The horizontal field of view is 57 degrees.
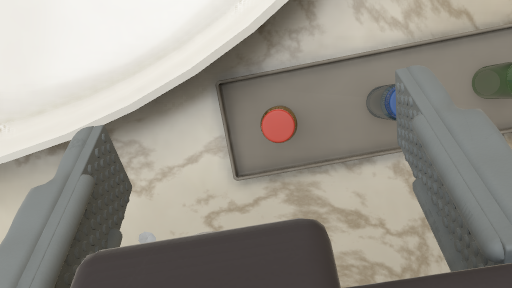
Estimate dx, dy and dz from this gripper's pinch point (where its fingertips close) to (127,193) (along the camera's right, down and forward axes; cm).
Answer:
(-4.4, 2.1, 0.6)

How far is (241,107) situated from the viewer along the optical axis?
0.42m

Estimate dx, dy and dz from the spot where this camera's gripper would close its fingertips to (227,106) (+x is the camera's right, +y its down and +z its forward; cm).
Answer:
(-2.5, -3.0, 25.9)

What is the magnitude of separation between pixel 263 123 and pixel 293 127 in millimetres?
21

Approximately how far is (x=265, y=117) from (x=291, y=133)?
0.02 meters

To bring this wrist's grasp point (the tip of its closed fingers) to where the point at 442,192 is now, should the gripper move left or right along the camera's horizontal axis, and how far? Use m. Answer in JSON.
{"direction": "right", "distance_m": 0.048}

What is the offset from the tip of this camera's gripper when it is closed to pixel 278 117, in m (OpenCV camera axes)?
(0.017, -0.015, 0.170)

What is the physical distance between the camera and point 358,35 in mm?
408

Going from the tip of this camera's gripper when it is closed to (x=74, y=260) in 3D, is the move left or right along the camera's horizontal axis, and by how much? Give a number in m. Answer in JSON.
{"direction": "left", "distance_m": 0.046}

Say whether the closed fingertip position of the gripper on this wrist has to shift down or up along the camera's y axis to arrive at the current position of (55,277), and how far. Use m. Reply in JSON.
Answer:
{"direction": "down", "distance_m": 0.034}

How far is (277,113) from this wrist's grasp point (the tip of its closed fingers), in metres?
0.17

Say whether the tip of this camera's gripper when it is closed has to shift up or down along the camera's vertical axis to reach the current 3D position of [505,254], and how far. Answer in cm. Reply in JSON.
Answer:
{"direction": "down", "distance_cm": 2.4}

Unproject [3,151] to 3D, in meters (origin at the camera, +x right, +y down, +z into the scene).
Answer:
(-0.188, 0.006, 0.348)

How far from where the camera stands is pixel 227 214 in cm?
43.0

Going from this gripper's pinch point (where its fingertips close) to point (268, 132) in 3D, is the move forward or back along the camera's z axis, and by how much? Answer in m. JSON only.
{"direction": "forward", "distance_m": 0.172}

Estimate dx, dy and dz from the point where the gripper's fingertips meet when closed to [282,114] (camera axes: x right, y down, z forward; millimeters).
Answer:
(19, -17, 170)

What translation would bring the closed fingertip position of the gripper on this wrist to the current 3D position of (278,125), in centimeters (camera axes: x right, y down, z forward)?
(1.7, -0.9, 17.1)

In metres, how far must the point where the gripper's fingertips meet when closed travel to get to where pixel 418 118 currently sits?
0.06

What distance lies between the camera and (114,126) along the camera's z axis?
16.94 inches

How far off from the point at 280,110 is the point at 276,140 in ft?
0.07
